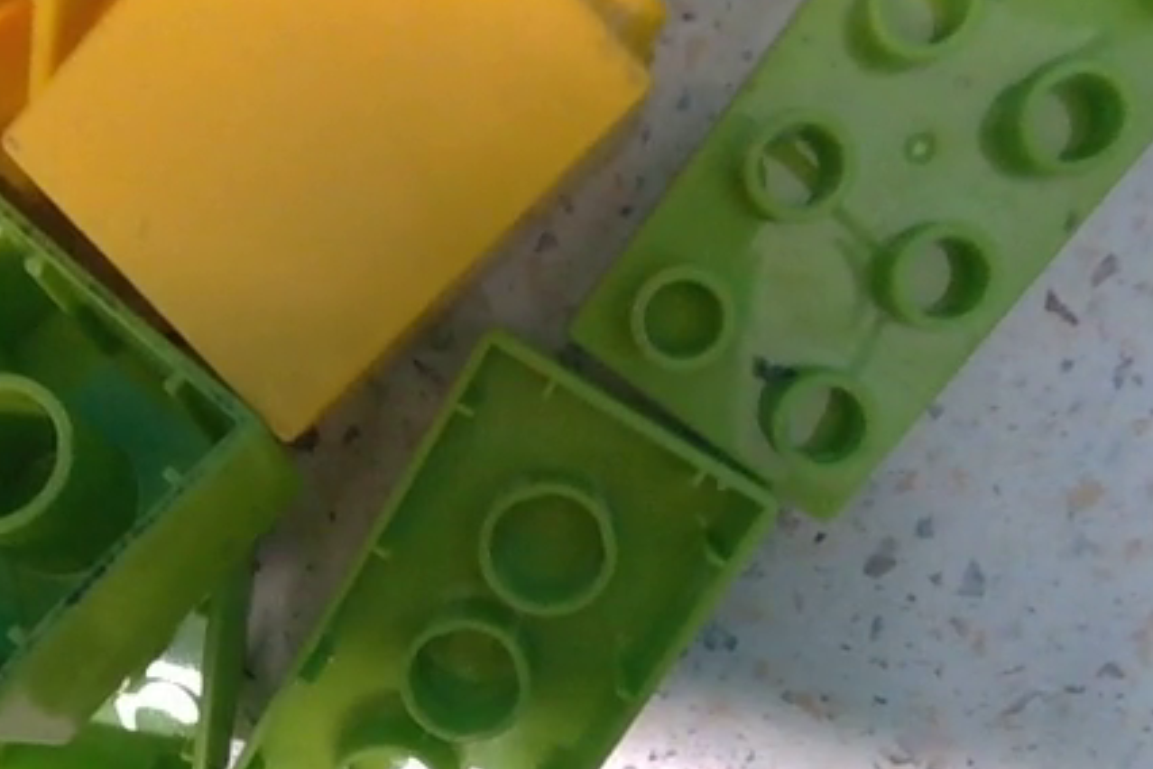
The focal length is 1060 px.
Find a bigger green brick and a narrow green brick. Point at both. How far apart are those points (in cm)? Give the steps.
Bigger green brick: pixel (1032, 1), depth ≈ 8.9 cm
Narrow green brick: pixel (558, 545), depth ≈ 10.4 cm
Difference in the image plane ≈ 6.1 cm
Depth difference = 10.4 - 8.9 = 1.5 cm
Total distance = √(difference in the image plane² + depth difference²) = √(6.1² + 1.5²) = 6.3 cm
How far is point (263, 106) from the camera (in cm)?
7.7
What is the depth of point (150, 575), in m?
0.084
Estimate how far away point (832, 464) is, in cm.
9.8
